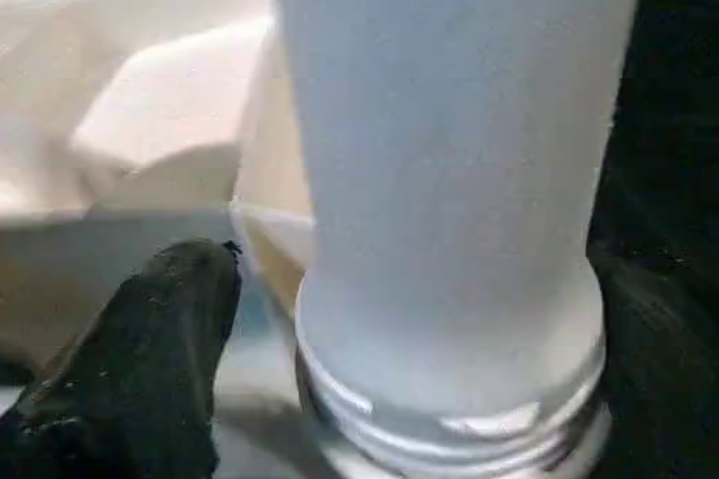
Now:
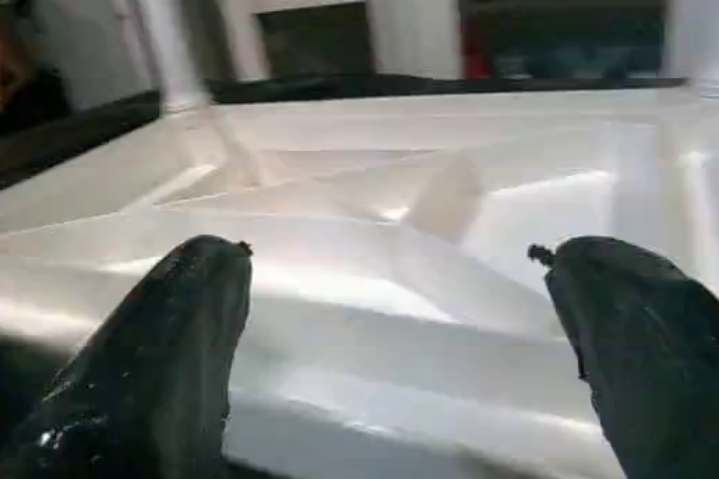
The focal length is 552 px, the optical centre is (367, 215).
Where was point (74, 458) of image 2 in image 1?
on the gripper
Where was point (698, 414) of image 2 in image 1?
on the gripper
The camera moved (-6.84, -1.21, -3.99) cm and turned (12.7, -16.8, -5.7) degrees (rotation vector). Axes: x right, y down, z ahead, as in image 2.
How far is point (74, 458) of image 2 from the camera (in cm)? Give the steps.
In image 1: it moves with the camera, so can't triangulate
Estimated depth ≈ 5.7 cm
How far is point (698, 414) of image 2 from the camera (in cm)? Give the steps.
In image 1: it moves with the camera, so can't triangulate
Estimated depth ≈ 6.5 cm
